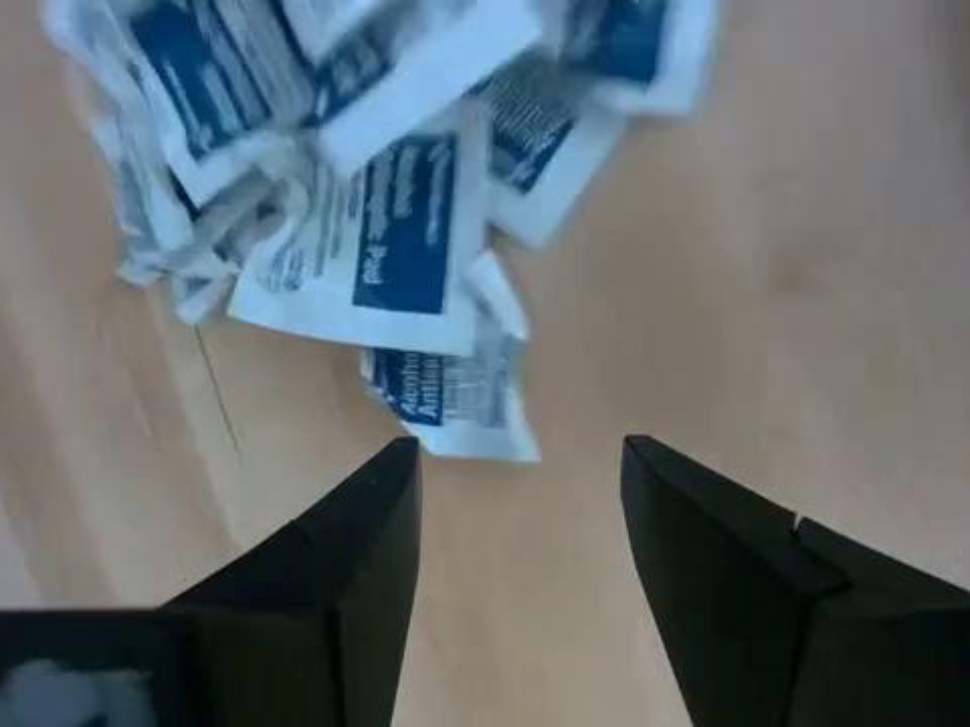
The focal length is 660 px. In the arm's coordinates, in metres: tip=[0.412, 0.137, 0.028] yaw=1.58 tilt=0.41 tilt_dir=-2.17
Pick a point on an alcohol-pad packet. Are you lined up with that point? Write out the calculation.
Alcohol-pad packet: at (641, 43)
Where the gripper would land: (573, 432)
Gap right in the picture ~ 0.013 m
Gap up in the picture ~ 0.074 m
Picture right, in the arm's axes = (cos(yaw), sin(yaw)) = (cos(1.58), sin(1.58)) = (-0.009, 1.000)
Picture up, in the arm's axes = (-sin(yaw), cos(yaw)) = (-1.000, -0.009)
Move = gap right * picture right + gap up * picture up = 0.013 * (-0.009, 1.000) + 0.074 * (-1.000, -0.009) = (-0.074, 0.012) m
New position = tip + move = (0.412, 0.137) + (-0.074, 0.012) = (0.338, 0.149) m
Length of the move = sqrt((-0.074)**2 + 0.012**2) = 0.075 m
Lined up (within 0.02 m)? 0.075 >= 0.02, so no
